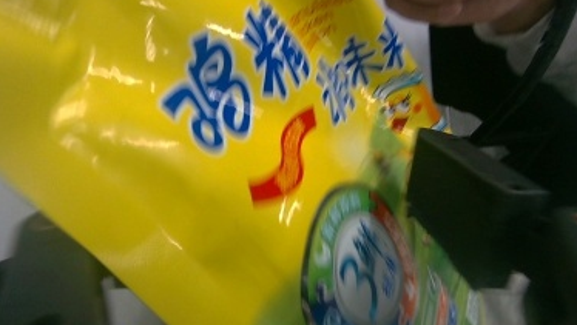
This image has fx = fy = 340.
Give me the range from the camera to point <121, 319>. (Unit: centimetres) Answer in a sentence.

The camera sees point <121, 319> at a depth of 9.9 cm.

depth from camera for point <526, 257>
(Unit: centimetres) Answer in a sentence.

From the viewpoint of this photo, point <526, 257> is 7.6 cm away.

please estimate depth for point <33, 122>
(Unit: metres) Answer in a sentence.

Looking through the camera, point <33, 122> is about 0.072 m away.

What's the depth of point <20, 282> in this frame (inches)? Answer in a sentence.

From the viewpoint of this photo, point <20, 282> is 2.1 in away.

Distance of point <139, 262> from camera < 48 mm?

Nope

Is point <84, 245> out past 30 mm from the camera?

Yep

